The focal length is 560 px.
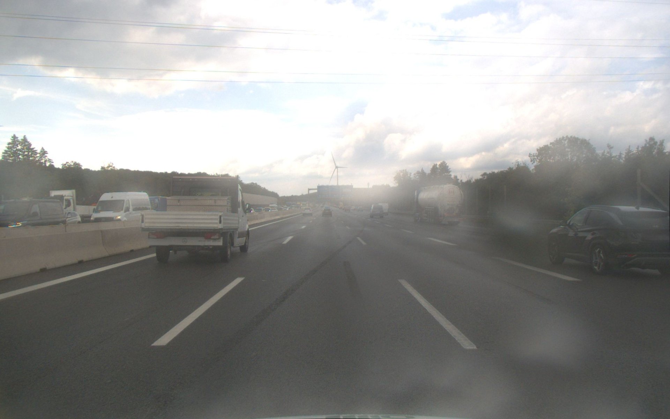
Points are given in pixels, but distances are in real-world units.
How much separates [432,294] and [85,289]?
653cm

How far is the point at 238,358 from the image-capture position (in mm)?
5869

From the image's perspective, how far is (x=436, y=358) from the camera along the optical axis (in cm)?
593

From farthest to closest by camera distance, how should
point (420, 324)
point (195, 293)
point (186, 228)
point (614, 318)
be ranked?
point (186, 228)
point (195, 293)
point (614, 318)
point (420, 324)

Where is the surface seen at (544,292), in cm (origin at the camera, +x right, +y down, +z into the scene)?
(386, 155, 1066)

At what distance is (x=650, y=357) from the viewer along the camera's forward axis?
5970 mm

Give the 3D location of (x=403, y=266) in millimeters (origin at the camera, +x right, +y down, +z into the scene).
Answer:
(1682, 1541, 15119)

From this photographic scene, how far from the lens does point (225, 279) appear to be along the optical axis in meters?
12.2

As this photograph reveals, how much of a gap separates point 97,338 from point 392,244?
18573 millimetres

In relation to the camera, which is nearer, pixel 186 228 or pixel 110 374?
pixel 110 374

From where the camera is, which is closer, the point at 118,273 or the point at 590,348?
the point at 590,348

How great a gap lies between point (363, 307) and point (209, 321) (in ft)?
8.01

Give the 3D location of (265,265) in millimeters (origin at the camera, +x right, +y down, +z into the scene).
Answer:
(-2005, 1496, 14979)

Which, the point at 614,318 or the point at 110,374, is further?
the point at 614,318

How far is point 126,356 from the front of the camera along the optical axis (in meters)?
5.90

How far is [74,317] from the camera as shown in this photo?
25.9ft

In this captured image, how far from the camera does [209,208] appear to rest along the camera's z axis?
1461 cm

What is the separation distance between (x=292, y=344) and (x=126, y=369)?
1.77m

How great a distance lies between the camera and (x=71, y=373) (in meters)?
5.28

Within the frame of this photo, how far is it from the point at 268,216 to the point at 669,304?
187 ft

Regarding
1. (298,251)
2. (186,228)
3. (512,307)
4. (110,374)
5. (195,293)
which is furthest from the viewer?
(298,251)

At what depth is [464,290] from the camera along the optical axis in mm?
10753

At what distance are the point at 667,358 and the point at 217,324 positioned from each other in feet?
17.4
